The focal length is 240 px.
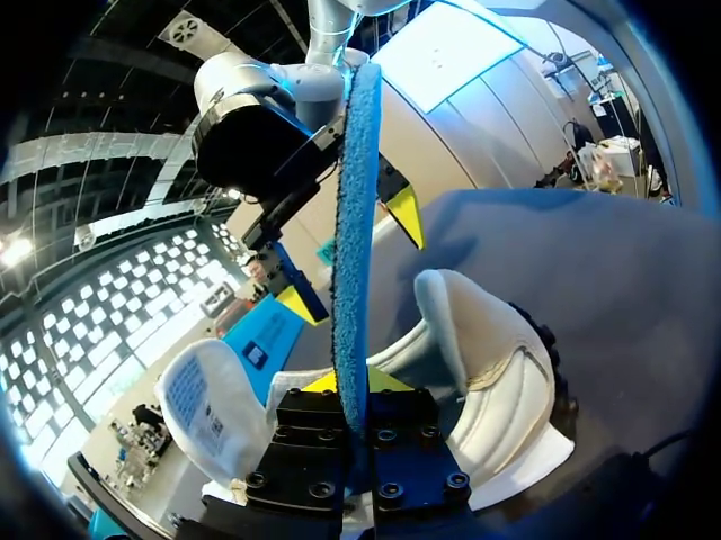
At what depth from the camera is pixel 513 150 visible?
1643 millimetres

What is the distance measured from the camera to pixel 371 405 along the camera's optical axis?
3.03 inches

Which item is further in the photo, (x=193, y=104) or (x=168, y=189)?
(x=168, y=189)

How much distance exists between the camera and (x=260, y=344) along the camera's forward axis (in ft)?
1.619

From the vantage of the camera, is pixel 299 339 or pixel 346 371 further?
pixel 299 339

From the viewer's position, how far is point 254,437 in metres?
0.108

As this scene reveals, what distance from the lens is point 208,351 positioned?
0.102 metres

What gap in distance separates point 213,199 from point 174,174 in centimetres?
176.7

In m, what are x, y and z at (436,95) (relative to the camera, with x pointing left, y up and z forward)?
(-0.568, 1.321, 1.300)

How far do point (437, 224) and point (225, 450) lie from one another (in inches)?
23.60

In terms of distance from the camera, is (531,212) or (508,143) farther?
(508,143)

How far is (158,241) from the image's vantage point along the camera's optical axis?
4.954 metres

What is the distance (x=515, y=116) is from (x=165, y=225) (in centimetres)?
814.4

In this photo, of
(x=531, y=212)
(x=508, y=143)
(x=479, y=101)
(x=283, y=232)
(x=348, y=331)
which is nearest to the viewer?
(x=348, y=331)

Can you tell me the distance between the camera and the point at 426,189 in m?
1.894

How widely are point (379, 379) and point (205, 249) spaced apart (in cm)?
720.5

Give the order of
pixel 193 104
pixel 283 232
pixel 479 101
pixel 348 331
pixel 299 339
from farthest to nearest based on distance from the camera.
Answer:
pixel 193 104 → pixel 283 232 → pixel 479 101 → pixel 299 339 → pixel 348 331

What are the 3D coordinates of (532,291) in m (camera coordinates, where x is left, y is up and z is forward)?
(-0.165, -0.015, 0.182)

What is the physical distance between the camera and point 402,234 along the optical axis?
2.479 feet

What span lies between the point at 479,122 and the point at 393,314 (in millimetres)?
2135

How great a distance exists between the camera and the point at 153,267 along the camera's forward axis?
4.633 metres

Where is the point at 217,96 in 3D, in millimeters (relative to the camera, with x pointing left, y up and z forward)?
(139, 178, 153)

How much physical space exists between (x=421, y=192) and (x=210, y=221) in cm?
651.2
